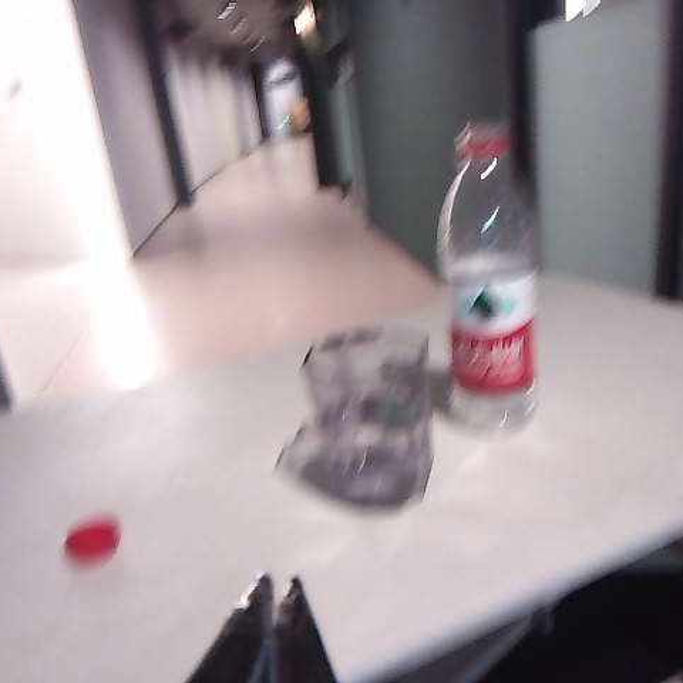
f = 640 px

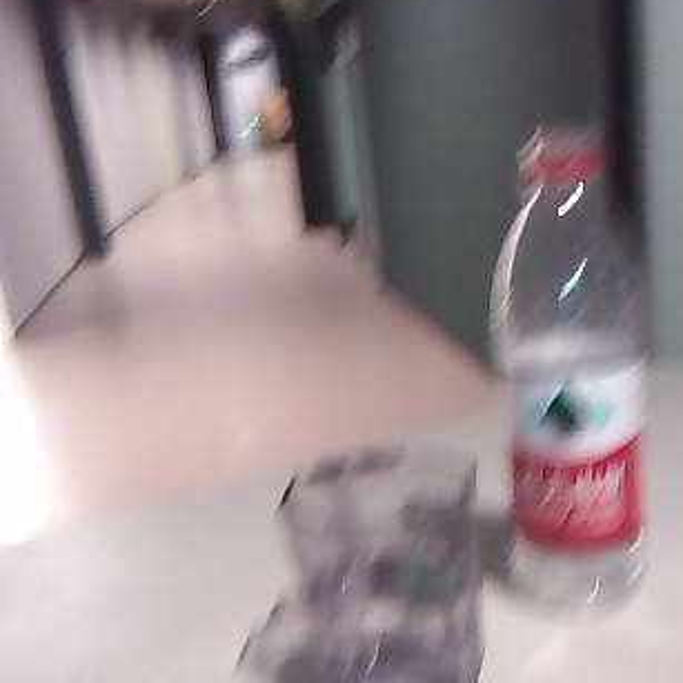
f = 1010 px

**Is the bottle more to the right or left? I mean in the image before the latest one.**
right

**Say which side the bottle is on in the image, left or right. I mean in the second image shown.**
right

